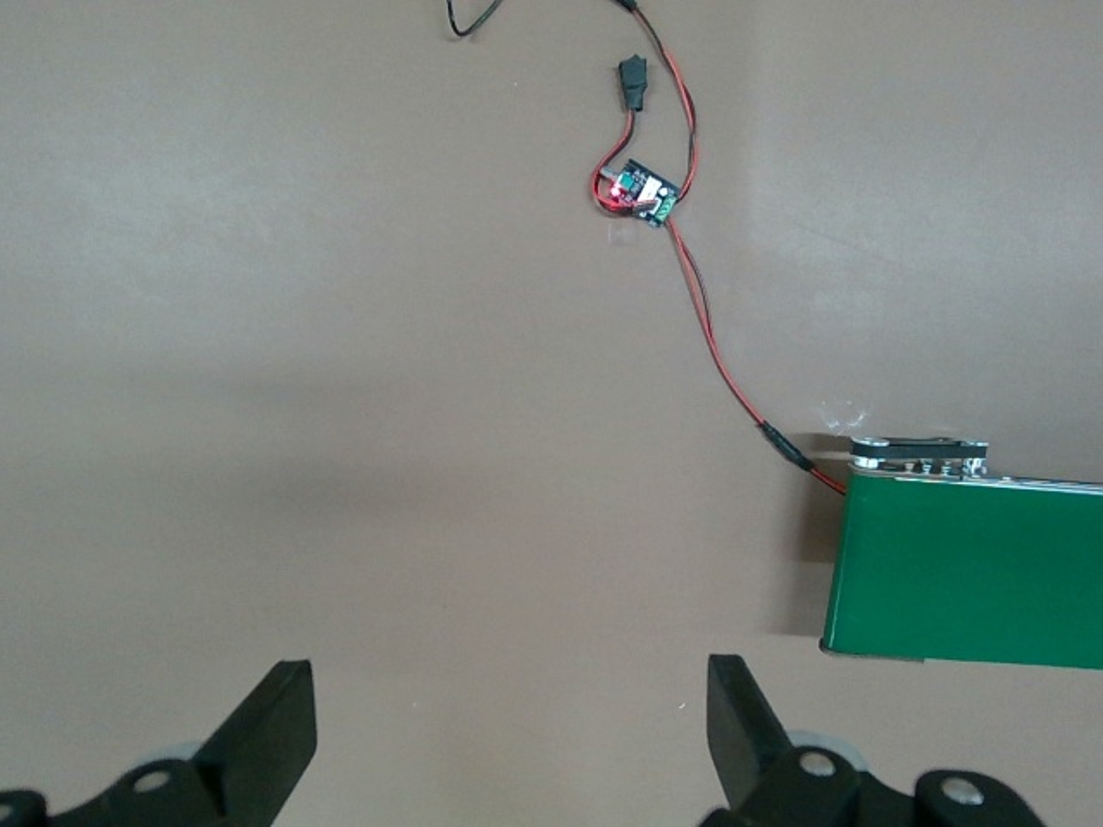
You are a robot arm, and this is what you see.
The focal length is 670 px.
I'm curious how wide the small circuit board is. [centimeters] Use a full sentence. For the small circuit board, the width is 3.4 cm.
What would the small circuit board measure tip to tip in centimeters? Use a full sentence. Physically, the small circuit board is about 5.1 cm in length.
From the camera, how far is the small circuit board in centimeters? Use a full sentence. The small circuit board is at a depth of 53.3 cm.
